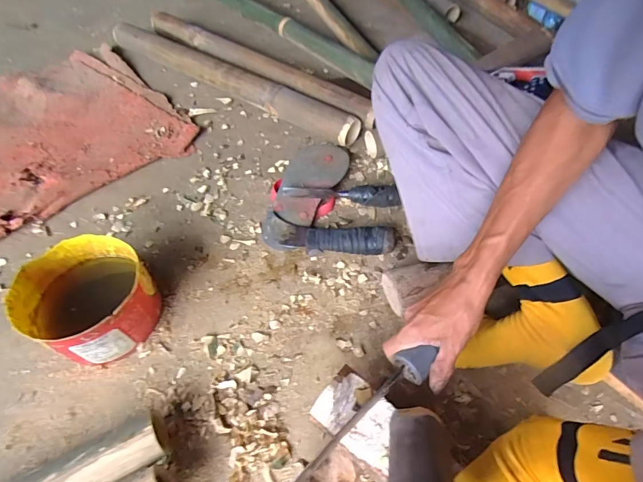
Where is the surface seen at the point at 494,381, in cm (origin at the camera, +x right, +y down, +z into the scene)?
(22.7, 18.4, 50.1)

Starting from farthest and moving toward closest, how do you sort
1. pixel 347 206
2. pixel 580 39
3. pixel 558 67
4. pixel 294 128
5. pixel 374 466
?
pixel 294 128
pixel 347 206
pixel 374 466
pixel 558 67
pixel 580 39

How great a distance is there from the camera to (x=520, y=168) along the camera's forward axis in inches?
14.50

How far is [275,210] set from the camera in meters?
0.654

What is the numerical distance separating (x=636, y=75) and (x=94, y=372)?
63.8 centimetres

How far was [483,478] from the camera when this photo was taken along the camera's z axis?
0.346 m

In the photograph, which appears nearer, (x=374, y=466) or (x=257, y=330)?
(x=374, y=466)

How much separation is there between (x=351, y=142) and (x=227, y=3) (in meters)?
0.593

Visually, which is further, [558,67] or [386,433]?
[386,433]

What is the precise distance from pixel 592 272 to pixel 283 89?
60.7 centimetres

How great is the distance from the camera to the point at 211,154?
2.423 feet

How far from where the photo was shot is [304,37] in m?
0.832

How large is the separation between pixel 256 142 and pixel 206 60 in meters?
0.230

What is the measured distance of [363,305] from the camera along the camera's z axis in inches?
22.38

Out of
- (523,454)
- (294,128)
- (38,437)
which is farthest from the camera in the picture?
(294,128)

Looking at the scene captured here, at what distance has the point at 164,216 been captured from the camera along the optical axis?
26.17 inches

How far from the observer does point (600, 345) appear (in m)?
0.386

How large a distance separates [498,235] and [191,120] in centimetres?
64.1

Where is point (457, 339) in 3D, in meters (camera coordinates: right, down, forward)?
(0.136, 0.099, 0.383)

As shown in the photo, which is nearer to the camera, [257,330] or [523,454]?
[523,454]

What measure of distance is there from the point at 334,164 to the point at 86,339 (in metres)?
0.448

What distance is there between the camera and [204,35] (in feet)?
2.902

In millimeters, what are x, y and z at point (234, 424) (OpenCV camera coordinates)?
(-106, 225, 480)
